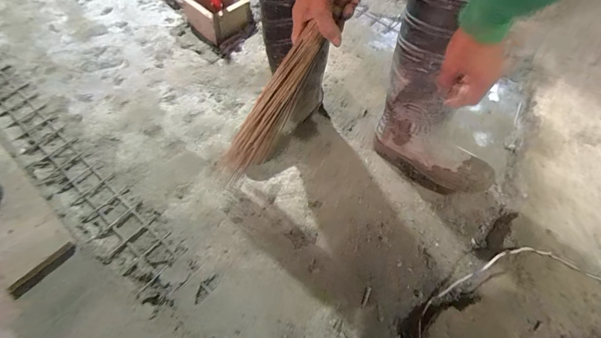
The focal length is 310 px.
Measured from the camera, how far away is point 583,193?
74.8 cm

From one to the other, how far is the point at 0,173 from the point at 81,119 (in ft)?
0.748

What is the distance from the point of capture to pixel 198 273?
2.082 ft

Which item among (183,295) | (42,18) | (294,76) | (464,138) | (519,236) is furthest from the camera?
(42,18)

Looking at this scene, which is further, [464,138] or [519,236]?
[464,138]

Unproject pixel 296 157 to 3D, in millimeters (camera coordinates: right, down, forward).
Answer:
(-12, -28, 790)

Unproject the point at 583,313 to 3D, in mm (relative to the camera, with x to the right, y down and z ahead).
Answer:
(545, 279, 618)

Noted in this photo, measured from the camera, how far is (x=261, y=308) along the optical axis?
61.0 centimetres

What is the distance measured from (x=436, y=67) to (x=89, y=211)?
2.574 feet

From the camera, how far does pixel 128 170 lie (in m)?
0.745

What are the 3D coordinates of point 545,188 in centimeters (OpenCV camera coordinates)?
(57.4, 4.6, 75.5)

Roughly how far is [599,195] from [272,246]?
760 mm

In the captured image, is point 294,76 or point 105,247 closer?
point 294,76

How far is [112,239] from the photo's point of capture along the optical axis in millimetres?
658

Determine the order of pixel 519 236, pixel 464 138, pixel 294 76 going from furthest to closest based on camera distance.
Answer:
pixel 464 138 → pixel 519 236 → pixel 294 76

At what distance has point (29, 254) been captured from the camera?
55.3cm

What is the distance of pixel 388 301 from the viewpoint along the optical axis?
641 mm

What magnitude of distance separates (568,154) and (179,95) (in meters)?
1.032

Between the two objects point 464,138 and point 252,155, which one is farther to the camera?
point 464,138

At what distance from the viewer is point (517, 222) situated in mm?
706

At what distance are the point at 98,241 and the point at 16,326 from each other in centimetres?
19.1

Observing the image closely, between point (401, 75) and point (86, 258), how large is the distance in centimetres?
73.9

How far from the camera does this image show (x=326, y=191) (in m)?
0.751
